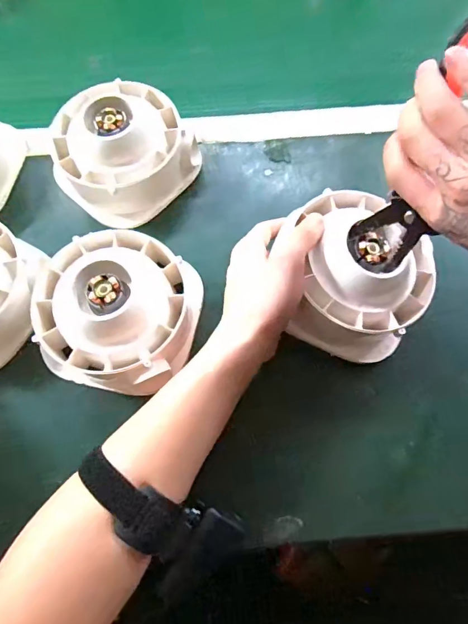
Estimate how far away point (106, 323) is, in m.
0.331
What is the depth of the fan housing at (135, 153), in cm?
43.3
